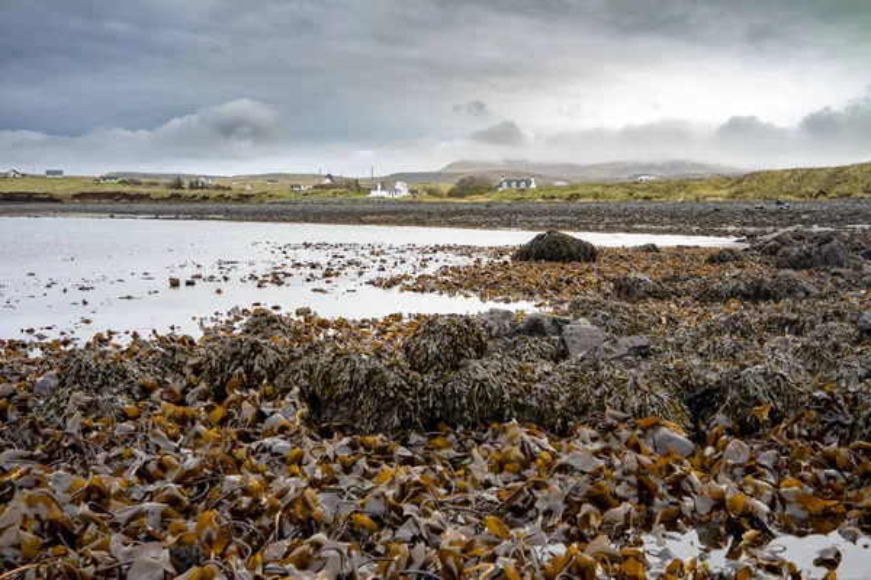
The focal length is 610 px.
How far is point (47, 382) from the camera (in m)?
4.30
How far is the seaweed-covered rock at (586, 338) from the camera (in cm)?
498.4
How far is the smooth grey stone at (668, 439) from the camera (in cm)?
352.4
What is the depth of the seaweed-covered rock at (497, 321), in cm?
544.5
